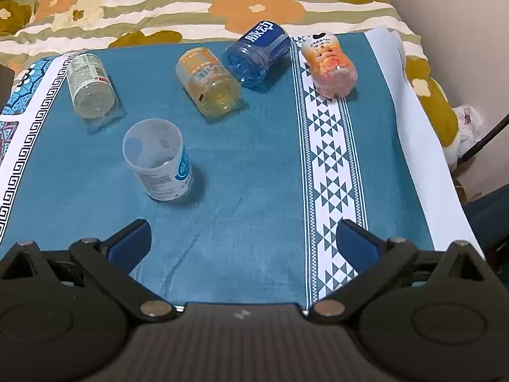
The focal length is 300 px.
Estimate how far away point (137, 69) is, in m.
0.45
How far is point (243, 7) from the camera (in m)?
0.85
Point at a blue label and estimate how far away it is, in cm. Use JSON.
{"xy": [183, 167], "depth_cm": 29.4}
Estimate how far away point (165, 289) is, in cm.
27.1
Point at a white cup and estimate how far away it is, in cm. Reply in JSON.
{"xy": [155, 153], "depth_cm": 30.7}
